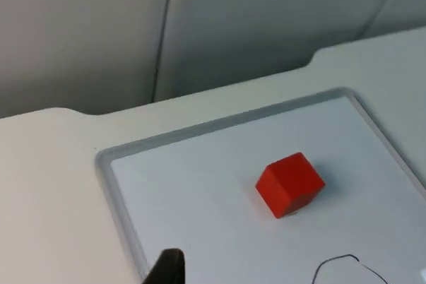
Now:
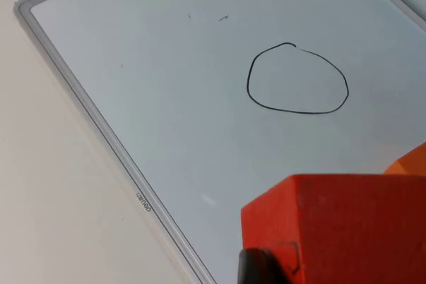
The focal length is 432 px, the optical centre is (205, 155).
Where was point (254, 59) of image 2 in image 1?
[319, 267]
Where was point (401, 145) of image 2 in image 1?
out of view
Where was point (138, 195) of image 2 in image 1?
out of view
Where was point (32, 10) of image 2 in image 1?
[112, 162]
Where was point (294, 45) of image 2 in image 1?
[358, 259]
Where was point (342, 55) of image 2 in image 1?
[401, 280]
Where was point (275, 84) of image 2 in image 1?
out of view
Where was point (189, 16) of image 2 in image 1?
[260, 203]
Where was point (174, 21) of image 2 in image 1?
[246, 205]
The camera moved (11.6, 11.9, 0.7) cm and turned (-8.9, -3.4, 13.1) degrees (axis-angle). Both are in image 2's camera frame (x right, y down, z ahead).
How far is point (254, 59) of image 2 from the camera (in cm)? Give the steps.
In image 1: (319, 267)
Lens distortion: small
With the camera's turn undone = (319, 267) rotated by (8.9, 3.4, -13.1) degrees = (359, 168)
Parallax in y = 168 − 59 = 109 px
Pixels from centre = 168 − 155 = 13 px
Depth = (focal length × move down − pixels from centre × move ahead) ÷ parallax = (432 × 11.9 − 13 × 0.7) ÷ 109 = (5140.8 − 9.1) ÷ 109 = 5131.7 ÷ 109 = 47.1 cm
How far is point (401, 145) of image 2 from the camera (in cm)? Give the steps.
In image 1: out of view, so can't triangulate
Depth ≈ 43.8 cm
